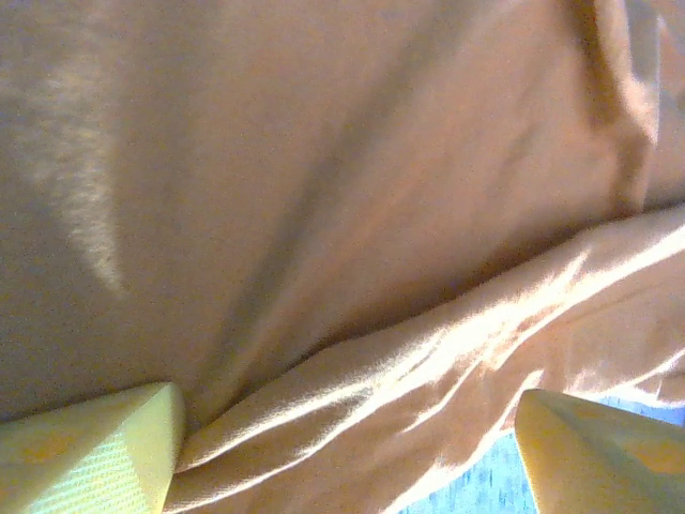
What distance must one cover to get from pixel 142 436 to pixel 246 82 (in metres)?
0.08

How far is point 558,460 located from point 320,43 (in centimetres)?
10.5

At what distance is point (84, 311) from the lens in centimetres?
8.4

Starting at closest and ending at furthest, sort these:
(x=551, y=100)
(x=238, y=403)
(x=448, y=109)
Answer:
(x=238, y=403) < (x=448, y=109) < (x=551, y=100)

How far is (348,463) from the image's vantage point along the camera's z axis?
0.397 feet

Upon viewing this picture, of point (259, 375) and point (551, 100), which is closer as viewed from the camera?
point (259, 375)

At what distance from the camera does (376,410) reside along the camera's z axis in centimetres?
12.2

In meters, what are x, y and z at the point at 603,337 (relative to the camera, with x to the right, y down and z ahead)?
(0.115, 0.036, 0.183)

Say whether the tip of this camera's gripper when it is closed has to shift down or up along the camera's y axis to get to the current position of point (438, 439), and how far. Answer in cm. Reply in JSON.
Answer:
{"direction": "down", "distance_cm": 2.6}

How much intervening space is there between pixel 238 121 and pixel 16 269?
53 mm

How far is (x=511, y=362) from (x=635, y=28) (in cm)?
14.0

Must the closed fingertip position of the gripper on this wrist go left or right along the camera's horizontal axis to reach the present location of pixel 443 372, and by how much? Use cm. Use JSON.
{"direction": "right", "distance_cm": 3.1}

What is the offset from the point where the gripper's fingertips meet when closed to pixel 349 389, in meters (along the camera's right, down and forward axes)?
(0.001, 0.000, 0.014)

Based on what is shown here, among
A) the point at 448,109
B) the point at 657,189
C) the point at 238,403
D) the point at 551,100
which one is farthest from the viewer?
the point at 657,189

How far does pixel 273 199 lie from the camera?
0.10 meters

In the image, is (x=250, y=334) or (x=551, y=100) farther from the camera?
(x=551, y=100)

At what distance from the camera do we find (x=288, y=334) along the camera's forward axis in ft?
0.35

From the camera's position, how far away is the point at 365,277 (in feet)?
0.38

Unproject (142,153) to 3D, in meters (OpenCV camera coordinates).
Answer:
(-0.042, -0.021, 0.086)

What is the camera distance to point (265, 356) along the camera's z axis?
10.4 cm

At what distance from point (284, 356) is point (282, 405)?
0.01 m

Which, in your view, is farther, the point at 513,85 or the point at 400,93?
the point at 513,85

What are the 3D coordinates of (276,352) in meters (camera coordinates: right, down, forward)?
(-0.017, 0.024, 0.105)

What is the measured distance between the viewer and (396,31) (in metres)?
0.11

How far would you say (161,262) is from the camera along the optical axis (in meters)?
0.09

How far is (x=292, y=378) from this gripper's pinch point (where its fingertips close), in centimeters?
1.7

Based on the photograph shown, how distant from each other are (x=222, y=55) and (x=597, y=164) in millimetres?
150
